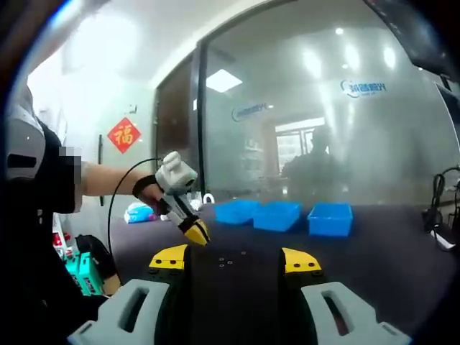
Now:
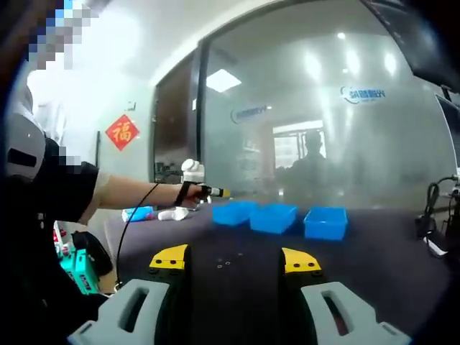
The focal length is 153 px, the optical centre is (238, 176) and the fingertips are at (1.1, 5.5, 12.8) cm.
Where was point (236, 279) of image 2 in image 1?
[237, 279]
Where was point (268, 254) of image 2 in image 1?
[270, 253]
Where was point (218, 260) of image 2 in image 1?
[221, 259]
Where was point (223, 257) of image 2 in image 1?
[225, 256]
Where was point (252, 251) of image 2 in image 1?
[255, 249]
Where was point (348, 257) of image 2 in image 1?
[354, 253]
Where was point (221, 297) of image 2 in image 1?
[222, 298]
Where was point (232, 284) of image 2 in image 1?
[233, 284]
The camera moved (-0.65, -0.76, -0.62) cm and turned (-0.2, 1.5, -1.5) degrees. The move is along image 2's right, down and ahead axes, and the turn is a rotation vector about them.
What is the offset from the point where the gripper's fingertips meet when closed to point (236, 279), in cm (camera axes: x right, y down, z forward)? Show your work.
Same point in image 1: (237, 279)
Lens distortion: too large to triangulate
Depth ≈ 21.9 cm
Right of the camera ≈ -0.3 cm
Down from the camera ≈ 17.8 cm
Offset = (right, down, depth) − fingertips = (-0.3, 17.8, 21.9) − (1.1, 5.5, 12.8) = (-1.4, 12.3, 9.1) cm
Between the fingers? no
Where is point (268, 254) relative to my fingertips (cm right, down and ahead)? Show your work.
Same point in image 1: (270, 253)
Lens distortion: too large to triangulate
Depth ≈ 30.2 cm
Right of the camera ≈ 6.7 cm
Down from the camera ≈ 17.3 cm
Offset = (right, down, depth) − fingertips = (6.7, 17.3, 30.2) − (1.1, 5.5, 12.8) = (5.6, 11.8, 17.4) cm
Between the fingers? no
